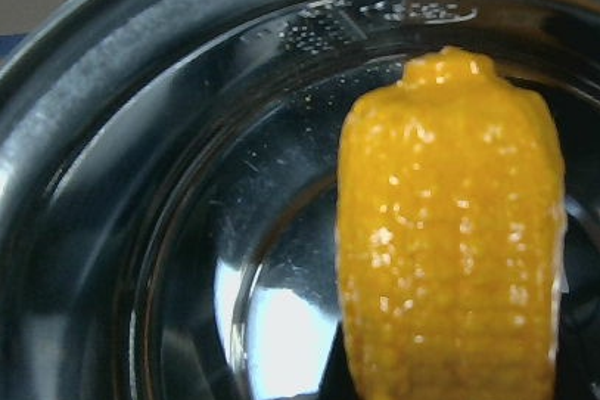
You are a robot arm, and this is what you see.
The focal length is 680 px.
[request] Tell me the up/down offset of the corn relative to the end effector's line of sight in the wrist image. Report lengths in inches. Just the number. Use signs: + is down.
[reply] -1.7
